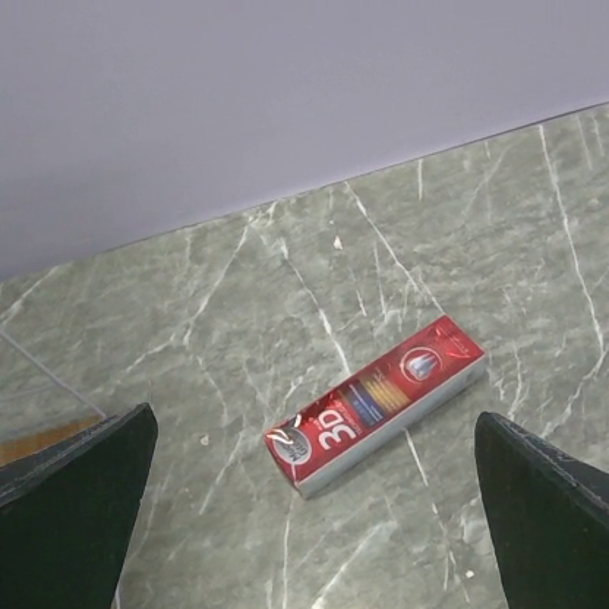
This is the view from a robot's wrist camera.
How far must you still advance to be level with the red box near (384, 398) (centimeters)? A rough figure will do. Reply in plain English.
Answer: 20cm forward.
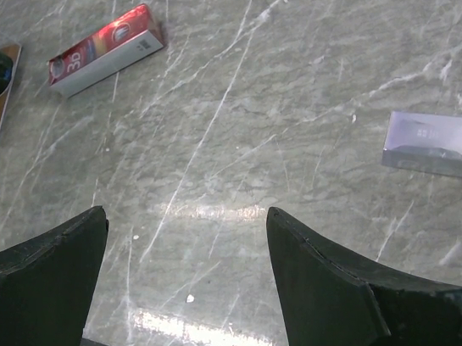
How far must you still advance to be level with the pale grey box near (423, 142) (centimeters)? A rough figure will do. Reply in plain English.
Answer: 12cm forward.
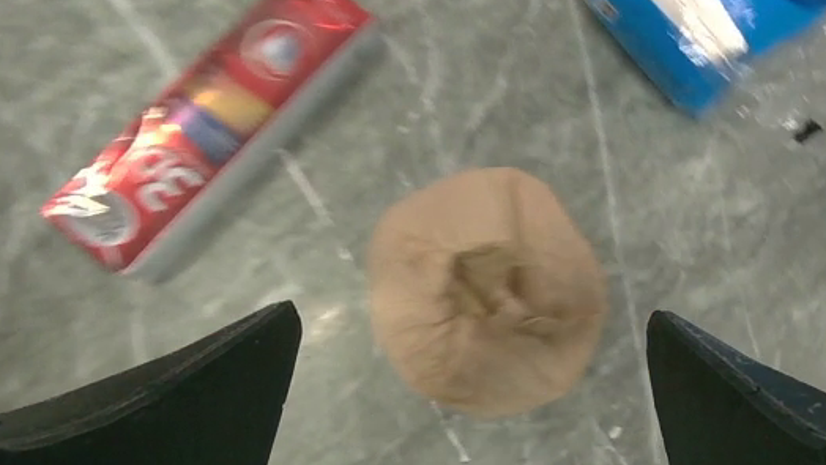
How far must you still advance to be level with the red box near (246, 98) (centimeters)? A rough figure will do. Reply in plain English.
Answer: 19cm forward.
